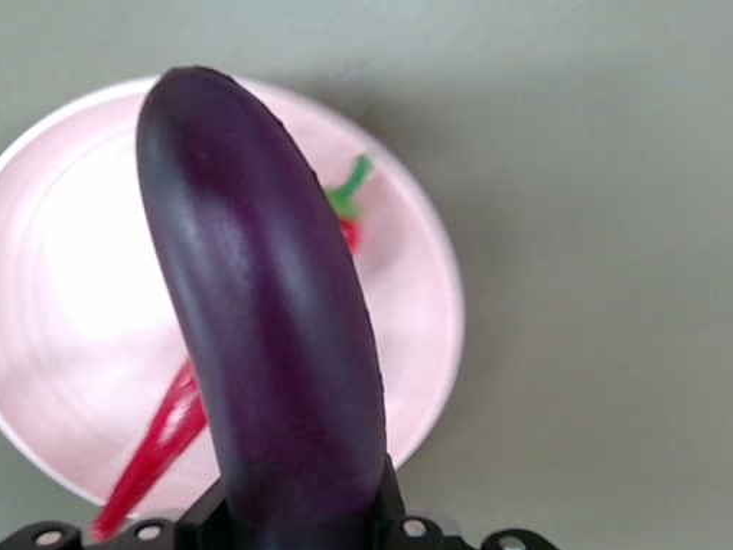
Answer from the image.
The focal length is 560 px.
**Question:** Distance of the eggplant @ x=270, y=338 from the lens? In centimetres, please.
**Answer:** 9.7

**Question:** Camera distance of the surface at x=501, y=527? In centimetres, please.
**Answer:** 29.8

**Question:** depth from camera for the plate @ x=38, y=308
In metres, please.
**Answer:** 0.223

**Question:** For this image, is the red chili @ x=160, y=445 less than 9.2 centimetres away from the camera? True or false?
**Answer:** false

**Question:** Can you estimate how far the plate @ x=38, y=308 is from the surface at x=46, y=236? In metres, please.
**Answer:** 0.032

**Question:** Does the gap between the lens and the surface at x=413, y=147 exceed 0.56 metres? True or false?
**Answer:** false

